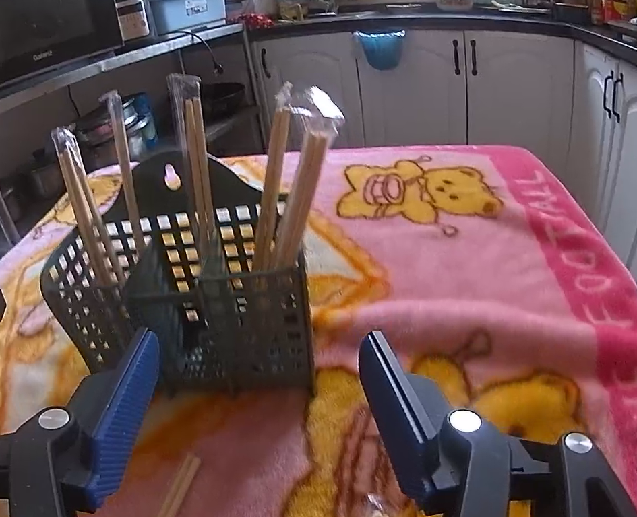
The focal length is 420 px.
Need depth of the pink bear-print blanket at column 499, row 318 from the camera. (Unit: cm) 30.3
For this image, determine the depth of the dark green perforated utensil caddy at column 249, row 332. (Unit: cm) 25.5
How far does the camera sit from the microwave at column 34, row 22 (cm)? 63.1
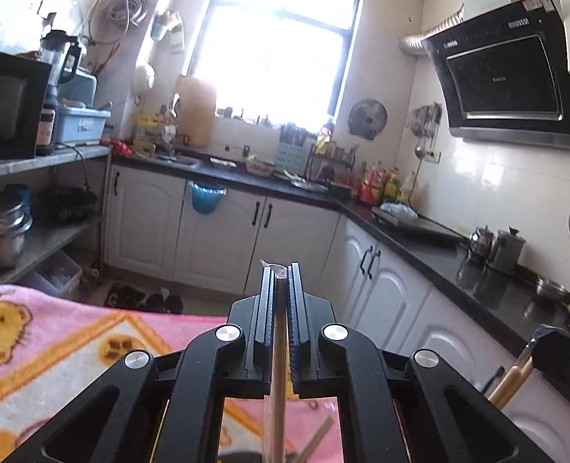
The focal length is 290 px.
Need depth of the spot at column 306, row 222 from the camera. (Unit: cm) 153.3
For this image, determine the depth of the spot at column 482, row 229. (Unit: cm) 100.3
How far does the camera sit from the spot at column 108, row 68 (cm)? 129.3
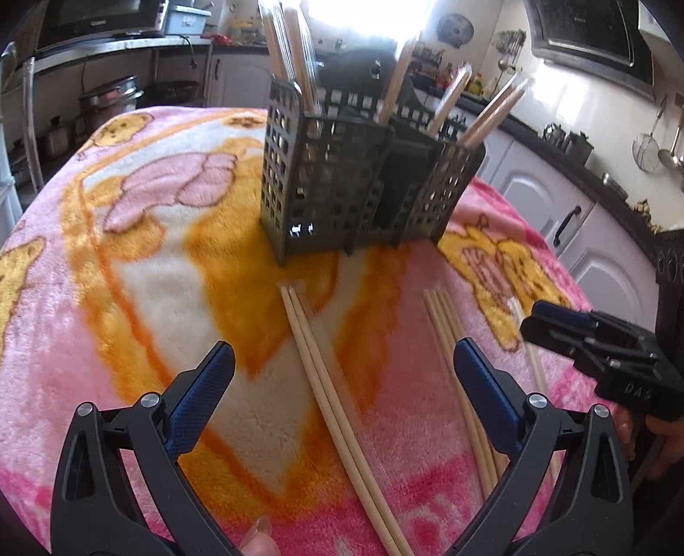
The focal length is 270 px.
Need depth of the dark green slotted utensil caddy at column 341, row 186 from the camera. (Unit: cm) 16.9
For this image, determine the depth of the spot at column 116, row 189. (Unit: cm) 20.1
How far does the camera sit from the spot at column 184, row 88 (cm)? 89.2
